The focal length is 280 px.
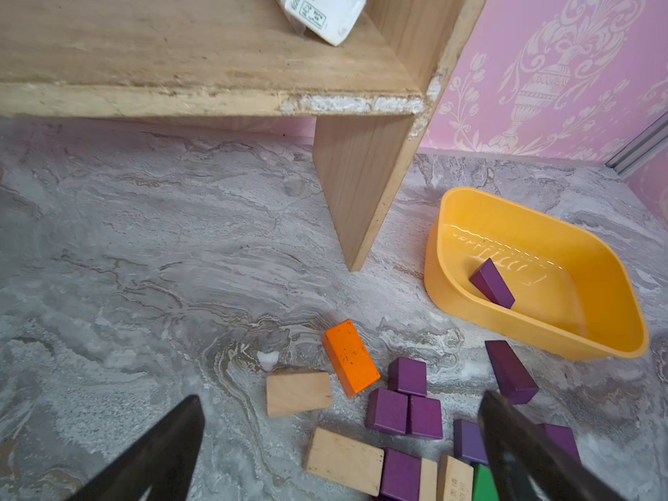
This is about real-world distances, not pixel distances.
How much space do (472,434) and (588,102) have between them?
58.9 cm

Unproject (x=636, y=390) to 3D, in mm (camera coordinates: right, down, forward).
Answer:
(367, 158, 331)

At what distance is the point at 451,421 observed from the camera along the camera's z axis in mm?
282

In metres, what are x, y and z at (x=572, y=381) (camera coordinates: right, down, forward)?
(0.281, 0.144, 0.324)

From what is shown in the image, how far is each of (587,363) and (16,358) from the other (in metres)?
0.594

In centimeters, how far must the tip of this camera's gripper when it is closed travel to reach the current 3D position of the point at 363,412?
20.3

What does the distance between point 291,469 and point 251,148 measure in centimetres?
38.4

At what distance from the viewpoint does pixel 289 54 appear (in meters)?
0.168

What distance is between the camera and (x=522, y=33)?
15.48 inches

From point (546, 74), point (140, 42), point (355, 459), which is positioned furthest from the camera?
point (546, 74)

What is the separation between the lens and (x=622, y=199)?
538 millimetres

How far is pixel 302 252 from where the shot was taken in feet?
1.156

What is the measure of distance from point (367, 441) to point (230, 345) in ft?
0.509

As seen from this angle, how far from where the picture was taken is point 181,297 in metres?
0.300

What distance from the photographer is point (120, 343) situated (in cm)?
26.9

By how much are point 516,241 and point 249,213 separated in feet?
1.246

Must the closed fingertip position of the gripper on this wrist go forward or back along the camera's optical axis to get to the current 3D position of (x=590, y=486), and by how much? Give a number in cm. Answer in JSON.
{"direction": "back", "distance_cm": 3.9}

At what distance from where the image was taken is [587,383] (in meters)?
0.325

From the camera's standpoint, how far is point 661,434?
12.12 inches

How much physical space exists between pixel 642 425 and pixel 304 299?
0.408 m

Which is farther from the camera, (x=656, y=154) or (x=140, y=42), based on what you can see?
(x=656, y=154)

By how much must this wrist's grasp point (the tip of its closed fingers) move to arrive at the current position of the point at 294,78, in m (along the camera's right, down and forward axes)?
(-0.025, -0.139, 0.060)

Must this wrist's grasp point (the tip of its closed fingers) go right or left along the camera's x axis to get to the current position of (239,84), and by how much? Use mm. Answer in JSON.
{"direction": "left", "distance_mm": 51}

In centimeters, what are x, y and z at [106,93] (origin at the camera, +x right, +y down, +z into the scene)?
(-10.1, -6.5, 12.7)

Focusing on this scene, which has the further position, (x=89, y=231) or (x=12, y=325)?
(x=89, y=231)

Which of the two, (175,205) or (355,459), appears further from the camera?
(175,205)

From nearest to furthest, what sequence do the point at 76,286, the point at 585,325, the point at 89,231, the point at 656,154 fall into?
the point at 76,286 < the point at 89,231 < the point at 585,325 < the point at 656,154
